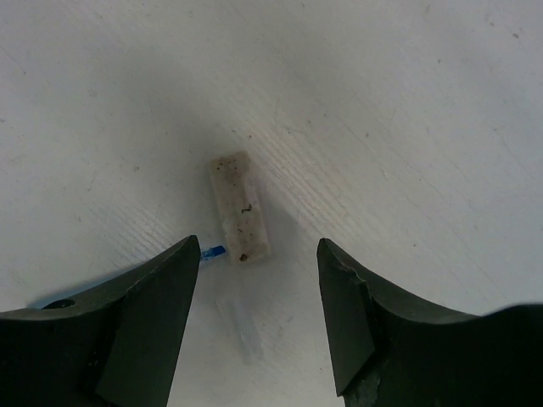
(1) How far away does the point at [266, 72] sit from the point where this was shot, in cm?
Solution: Looks like 16.5 cm.
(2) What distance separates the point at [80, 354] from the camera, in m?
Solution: Roughly 0.058 m.
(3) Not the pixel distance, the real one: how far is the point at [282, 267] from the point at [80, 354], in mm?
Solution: 128 mm
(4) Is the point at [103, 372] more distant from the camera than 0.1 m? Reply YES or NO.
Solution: NO
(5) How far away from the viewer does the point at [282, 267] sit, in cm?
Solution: Somewhere near 17.9 cm.
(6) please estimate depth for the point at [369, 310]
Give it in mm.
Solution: It's 75 mm away.
